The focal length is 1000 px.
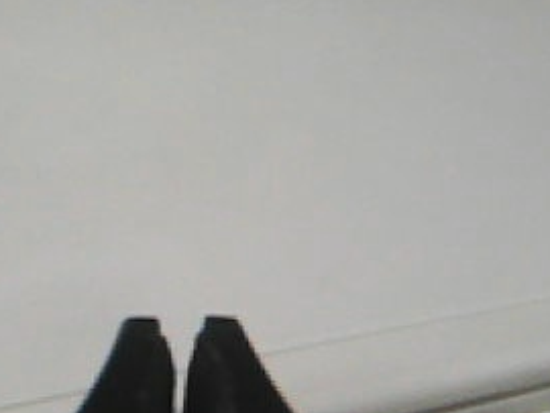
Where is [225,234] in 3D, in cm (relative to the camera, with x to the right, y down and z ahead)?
(-0.9, 0.5, 18.7)

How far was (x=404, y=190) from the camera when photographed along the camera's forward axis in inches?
8.35

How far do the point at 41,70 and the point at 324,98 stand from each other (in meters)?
0.068

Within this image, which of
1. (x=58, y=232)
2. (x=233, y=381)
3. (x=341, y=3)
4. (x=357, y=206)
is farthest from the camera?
(x=341, y=3)

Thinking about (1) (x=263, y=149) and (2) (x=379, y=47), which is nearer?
(1) (x=263, y=149)

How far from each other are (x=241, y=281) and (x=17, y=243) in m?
0.040

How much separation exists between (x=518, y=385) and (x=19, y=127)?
109mm

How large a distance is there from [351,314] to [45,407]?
0.182 ft

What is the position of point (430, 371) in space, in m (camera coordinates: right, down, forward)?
(0.025, 0.026, 0.168)

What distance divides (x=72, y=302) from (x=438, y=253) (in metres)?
0.071

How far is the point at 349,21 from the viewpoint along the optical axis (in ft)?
0.937

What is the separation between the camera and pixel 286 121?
22.9cm

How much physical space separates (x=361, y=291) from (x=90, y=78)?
0.089 meters

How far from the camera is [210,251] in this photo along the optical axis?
0.183m

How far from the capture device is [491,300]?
0.607 ft

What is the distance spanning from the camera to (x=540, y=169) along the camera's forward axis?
0.753 feet

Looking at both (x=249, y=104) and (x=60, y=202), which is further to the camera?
(x=249, y=104)

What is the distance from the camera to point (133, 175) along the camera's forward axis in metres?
0.199

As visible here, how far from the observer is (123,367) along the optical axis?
9.8 centimetres

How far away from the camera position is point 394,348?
170 millimetres

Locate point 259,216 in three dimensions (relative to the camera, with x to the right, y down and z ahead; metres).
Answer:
(-0.003, 0.002, 0.195)

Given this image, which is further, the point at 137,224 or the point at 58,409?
the point at 137,224

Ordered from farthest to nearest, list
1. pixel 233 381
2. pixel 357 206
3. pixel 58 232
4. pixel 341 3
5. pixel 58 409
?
pixel 341 3 > pixel 357 206 > pixel 58 232 > pixel 58 409 > pixel 233 381
